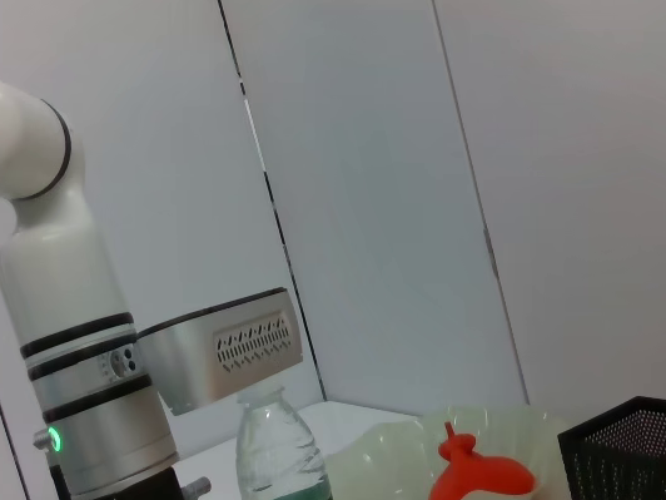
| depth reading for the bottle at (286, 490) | 497 mm. |
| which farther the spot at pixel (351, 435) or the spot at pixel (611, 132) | The spot at pixel (351, 435). |
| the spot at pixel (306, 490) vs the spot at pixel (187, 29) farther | The spot at pixel (187, 29). |
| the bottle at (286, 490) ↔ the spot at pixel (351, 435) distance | 405 mm. |
